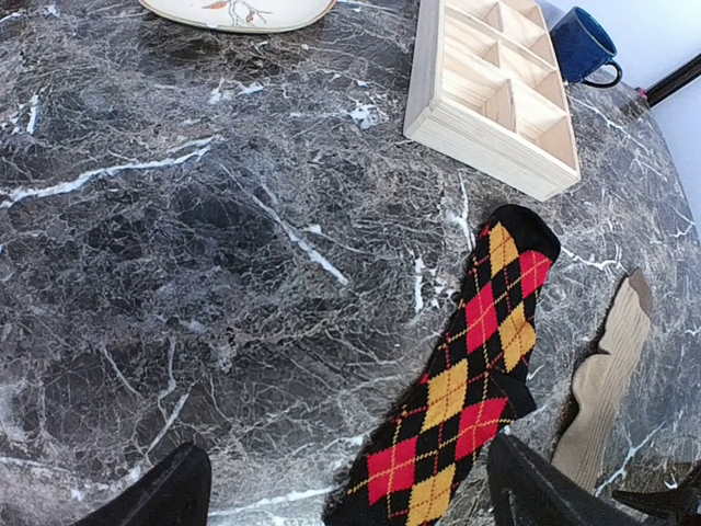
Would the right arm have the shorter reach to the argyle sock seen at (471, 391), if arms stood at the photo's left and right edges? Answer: yes
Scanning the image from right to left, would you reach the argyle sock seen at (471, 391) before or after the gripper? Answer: before
